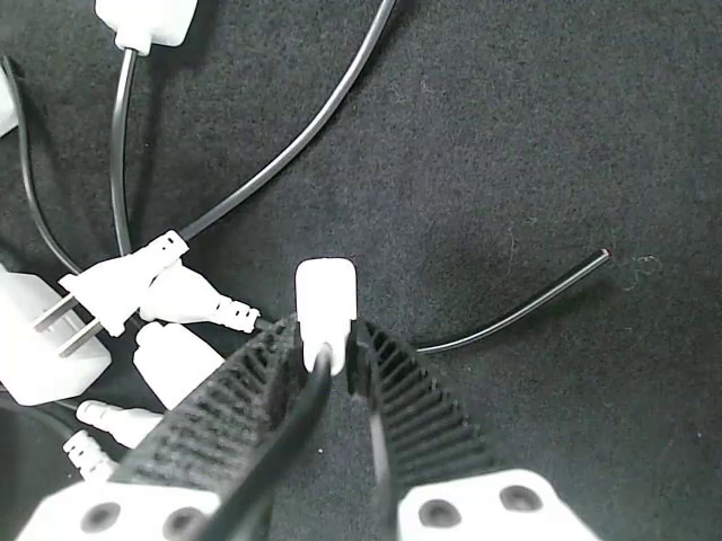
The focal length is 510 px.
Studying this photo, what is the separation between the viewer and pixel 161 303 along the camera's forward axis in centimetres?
17.6

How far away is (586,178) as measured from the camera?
0.177m

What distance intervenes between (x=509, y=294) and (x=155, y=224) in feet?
0.433

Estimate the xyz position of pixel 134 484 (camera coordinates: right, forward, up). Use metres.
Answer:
(-0.034, 0.080, -0.034)

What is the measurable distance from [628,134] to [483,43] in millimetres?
59

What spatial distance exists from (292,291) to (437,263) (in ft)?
0.173

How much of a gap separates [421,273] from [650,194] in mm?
81

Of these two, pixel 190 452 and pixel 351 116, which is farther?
pixel 351 116

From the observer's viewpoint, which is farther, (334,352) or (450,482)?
(334,352)

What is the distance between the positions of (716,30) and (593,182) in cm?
6.7

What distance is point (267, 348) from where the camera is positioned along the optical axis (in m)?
0.118

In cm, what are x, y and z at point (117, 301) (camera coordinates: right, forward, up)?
(-7.7, 16.7, -1.2)

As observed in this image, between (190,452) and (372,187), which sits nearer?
(190,452)

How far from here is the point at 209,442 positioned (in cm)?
8.9

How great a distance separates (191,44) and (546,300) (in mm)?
161

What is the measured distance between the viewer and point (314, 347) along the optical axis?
0.423 ft

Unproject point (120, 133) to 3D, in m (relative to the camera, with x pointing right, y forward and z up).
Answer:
(-0.086, 0.190, 0.048)

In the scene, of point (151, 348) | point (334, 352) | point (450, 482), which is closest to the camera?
point (450, 482)

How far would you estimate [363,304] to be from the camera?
0.597 ft

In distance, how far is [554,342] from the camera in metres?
0.174

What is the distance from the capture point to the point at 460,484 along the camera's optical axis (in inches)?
3.15

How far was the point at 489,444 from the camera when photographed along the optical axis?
0.090m

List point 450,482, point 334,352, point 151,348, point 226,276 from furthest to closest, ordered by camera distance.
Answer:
point 226,276 → point 151,348 → point 334,352 → point 450,482
